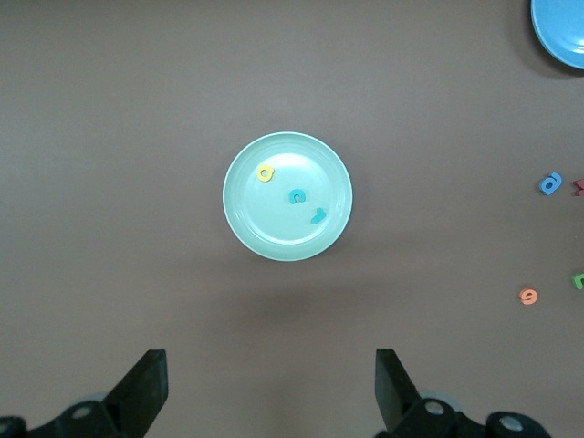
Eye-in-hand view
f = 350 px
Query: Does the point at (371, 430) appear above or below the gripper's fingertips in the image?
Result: Below
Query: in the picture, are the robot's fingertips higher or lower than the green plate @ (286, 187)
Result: Lower
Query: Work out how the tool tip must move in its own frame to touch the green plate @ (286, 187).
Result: Left: 0.1 in, up: 3.3 in, forward: 15.6 in
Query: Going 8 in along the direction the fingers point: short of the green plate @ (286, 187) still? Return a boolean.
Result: True
